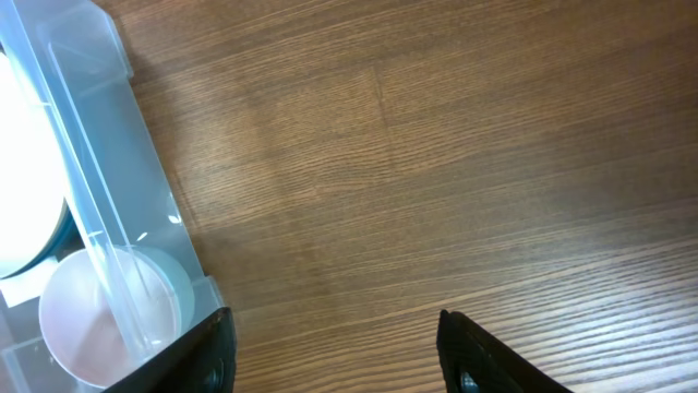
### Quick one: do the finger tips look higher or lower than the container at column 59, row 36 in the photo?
lower

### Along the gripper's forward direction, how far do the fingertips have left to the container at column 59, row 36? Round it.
approximately 19cm

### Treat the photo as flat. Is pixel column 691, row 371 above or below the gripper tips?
below

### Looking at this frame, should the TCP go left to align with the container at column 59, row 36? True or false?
true

